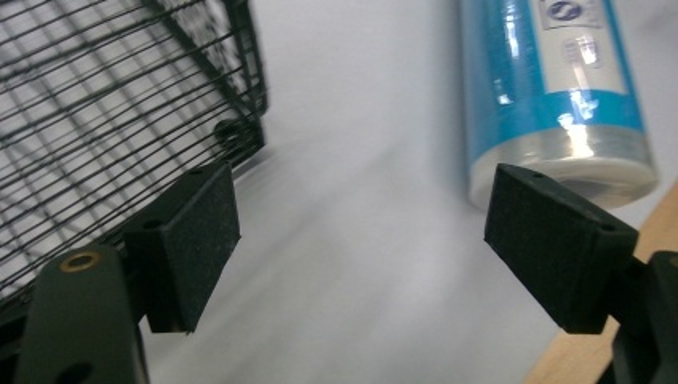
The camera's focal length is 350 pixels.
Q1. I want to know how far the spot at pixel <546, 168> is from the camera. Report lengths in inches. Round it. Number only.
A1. 4

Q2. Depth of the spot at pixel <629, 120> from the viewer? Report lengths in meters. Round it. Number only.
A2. 0.11

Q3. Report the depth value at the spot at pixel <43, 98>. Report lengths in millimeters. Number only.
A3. 157

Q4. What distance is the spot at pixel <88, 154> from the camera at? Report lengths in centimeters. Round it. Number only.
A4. 15

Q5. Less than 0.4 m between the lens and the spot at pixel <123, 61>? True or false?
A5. True.

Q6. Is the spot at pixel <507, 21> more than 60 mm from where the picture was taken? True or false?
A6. True.

